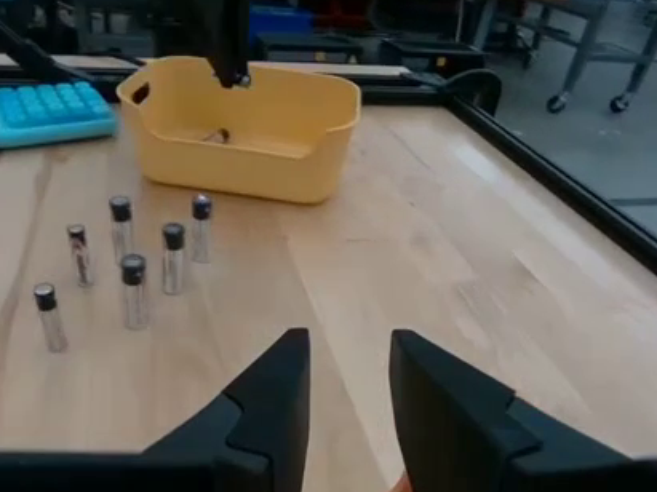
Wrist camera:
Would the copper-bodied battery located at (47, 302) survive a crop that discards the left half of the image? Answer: No
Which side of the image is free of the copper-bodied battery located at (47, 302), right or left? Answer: Right
